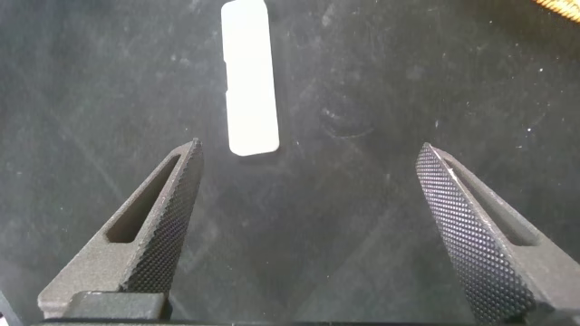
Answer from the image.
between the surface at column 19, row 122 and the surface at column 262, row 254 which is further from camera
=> surface at column 19, row 122
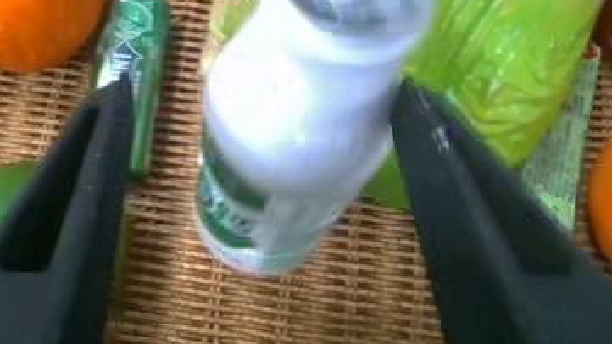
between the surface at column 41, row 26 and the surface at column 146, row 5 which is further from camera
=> surface at column 146, row 5
